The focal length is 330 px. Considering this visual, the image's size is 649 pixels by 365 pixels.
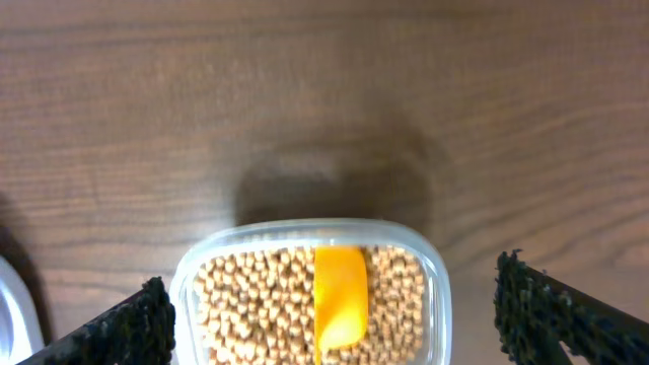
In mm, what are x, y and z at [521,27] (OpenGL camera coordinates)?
(135, 103, -220)

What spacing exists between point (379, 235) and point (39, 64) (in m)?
0.264

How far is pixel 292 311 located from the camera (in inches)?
8.20

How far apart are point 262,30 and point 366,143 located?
10.6cm

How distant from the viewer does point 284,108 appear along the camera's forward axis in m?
0.234

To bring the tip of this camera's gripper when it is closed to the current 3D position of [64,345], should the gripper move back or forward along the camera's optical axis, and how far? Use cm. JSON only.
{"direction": "back", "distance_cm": 3.4}

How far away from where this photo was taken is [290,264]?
0.207 metres

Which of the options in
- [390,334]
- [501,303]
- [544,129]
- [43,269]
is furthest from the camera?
[43,269]

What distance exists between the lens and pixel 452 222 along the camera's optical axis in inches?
9.78

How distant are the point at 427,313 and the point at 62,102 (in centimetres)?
29.0

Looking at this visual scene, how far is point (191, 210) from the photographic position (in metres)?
0.251

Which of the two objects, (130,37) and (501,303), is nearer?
(501,303)

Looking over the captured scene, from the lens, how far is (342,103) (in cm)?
23.3

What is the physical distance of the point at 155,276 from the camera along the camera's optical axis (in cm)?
26.3

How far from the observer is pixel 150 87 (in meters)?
0.234

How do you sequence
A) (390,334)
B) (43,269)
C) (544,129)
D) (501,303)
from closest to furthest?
1. (501,303)
2. (390,334)
3. (544,129)
4. (43,269)

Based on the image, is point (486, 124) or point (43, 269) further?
point (43, 269)

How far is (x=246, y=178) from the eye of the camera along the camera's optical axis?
0.245m

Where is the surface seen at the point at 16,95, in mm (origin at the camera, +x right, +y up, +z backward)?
(-221, 62, -237)

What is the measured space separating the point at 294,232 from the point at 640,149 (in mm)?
255

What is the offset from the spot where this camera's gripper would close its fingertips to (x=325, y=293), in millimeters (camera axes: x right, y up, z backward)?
(2, -29, -90)

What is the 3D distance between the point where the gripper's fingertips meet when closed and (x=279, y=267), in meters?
0.114

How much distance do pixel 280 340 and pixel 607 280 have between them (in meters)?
0.256

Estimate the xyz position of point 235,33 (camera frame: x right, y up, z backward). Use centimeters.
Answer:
(-5.9, 10.1, -22.5)

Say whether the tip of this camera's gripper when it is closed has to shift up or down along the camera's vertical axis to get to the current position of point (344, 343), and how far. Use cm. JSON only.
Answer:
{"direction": "down", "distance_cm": 5.9}

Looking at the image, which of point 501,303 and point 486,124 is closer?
point 501,303

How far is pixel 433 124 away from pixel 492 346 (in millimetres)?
191
